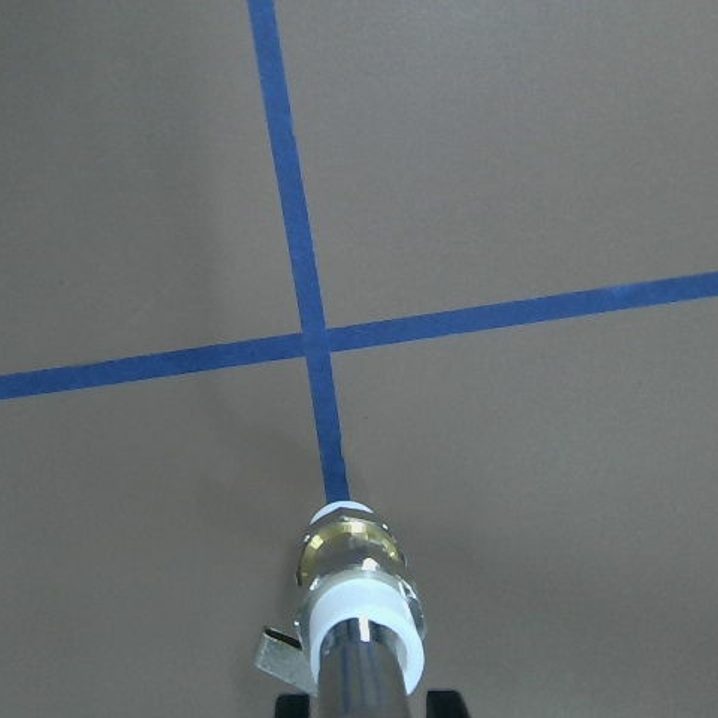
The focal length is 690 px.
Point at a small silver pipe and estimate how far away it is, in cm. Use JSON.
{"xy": [359, 676], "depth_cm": 16.3}
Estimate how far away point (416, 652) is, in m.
0.195
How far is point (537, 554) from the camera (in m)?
0.294
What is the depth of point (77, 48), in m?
0.270
